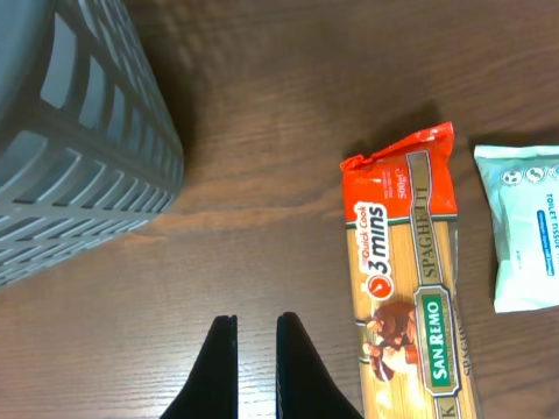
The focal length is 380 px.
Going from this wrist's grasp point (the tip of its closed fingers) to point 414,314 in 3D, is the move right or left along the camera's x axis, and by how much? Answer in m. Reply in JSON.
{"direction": "right", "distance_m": 0.104}

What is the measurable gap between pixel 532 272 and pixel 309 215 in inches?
6.85

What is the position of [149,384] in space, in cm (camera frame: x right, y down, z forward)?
(-11.4, 15.4, 32.5)

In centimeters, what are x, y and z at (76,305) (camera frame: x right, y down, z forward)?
(-18.7, 8.8, 33.6)

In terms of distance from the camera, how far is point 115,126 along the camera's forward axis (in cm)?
15.2

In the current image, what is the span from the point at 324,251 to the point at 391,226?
0.064 meters

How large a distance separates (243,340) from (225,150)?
16.9 centimetres

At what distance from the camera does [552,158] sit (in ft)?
0.972

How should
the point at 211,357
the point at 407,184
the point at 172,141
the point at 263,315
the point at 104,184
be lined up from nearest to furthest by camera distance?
the point at 211,357 < the point at 104,184 < the point at 172,141 < the point at 407,184 < the point at 263,315

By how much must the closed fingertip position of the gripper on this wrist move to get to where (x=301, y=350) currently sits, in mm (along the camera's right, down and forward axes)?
(9, -6, -18)

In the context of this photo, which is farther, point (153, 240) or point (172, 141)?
point (153, 240)

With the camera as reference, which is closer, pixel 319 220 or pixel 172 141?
pixel 172 141

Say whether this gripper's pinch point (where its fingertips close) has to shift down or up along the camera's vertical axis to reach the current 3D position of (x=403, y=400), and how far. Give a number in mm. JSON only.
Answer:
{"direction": "down", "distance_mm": 107}

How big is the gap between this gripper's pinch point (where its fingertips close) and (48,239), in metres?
0.151

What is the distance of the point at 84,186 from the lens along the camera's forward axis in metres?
0.151

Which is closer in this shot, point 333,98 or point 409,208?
point 409,208

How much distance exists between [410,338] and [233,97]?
253 millimetres

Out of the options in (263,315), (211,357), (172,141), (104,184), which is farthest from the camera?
(263,315)

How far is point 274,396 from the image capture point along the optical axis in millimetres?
319

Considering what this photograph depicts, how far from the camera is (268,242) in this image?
1.095 feet

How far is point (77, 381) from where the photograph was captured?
1.078 ft

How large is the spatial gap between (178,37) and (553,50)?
33.9cm

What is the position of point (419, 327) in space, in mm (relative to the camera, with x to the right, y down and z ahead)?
(103, 87, 284)

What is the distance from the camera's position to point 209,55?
35.6 cm

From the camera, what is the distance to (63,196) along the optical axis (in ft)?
0.475

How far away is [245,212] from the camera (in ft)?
1.108

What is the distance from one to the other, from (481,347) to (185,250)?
0.261 m
